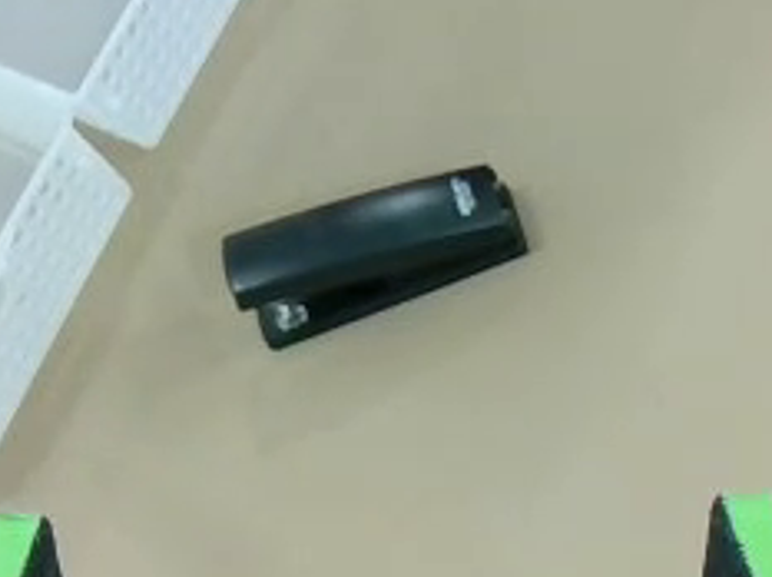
How long is it, the stapler at pixel [372, 250]? A rough figure will do. Spell it out.

eleven centimetres

